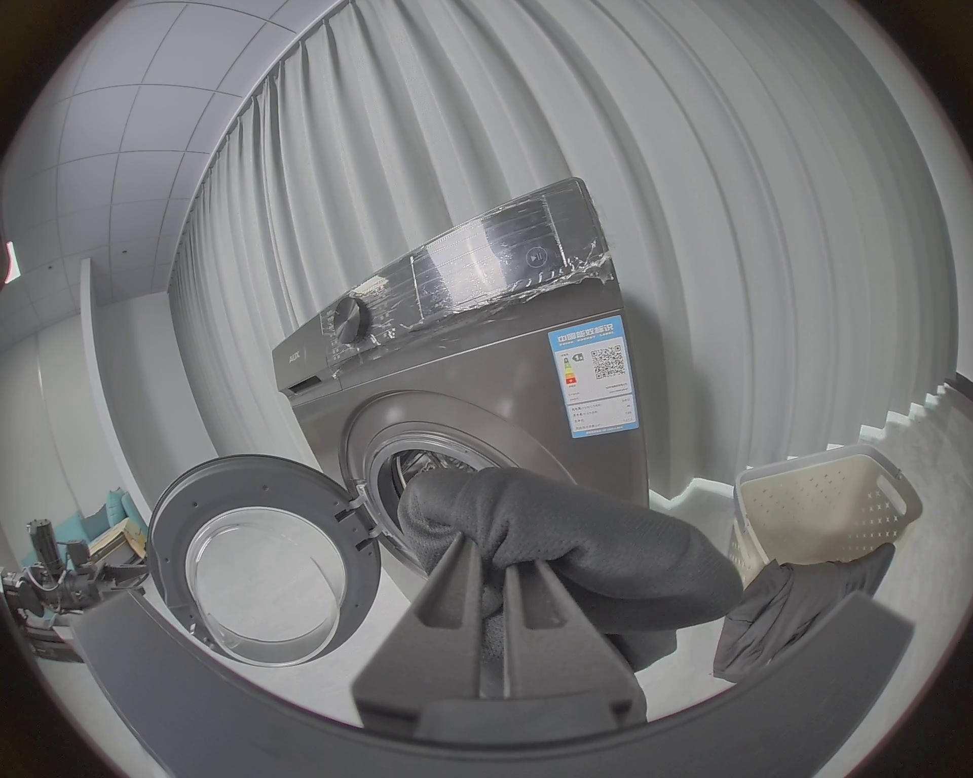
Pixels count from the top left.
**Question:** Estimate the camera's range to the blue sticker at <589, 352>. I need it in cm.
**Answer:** Close to 23 centimetres.

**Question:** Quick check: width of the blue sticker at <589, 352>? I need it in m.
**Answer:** I'd put it at 0.07 metres.

